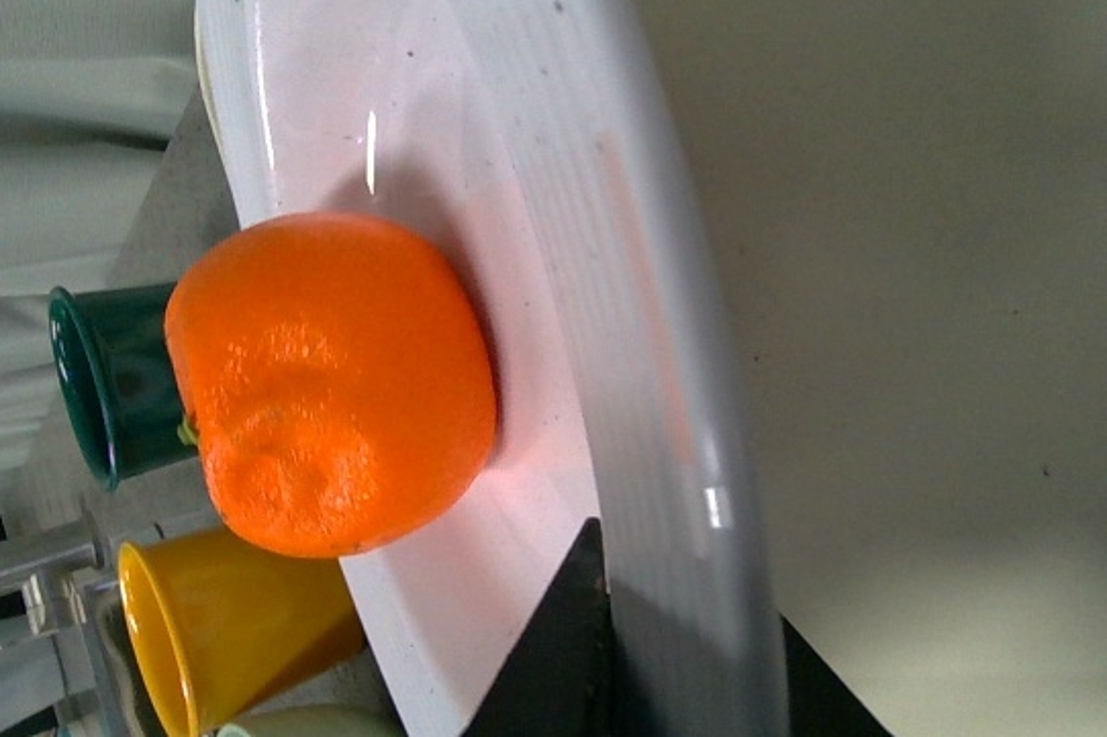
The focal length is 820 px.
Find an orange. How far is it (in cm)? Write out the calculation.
Position in the image: (327, 346)
Endpoints: (283, 218), (387, 542)
Size in the image = sqrt((387 - 283)^2 + (542 - 218)^2) = 340 px
Actual size ≈ 6.1 cm
Depth = focal length * actual size / size in the image = 820 * 6.1 / 340 = 14.7 cm
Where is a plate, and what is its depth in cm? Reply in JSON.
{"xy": [425, 47], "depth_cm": 14.8}
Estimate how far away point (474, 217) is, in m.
0.151
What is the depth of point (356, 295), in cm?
13.8
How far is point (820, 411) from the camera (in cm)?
12.6
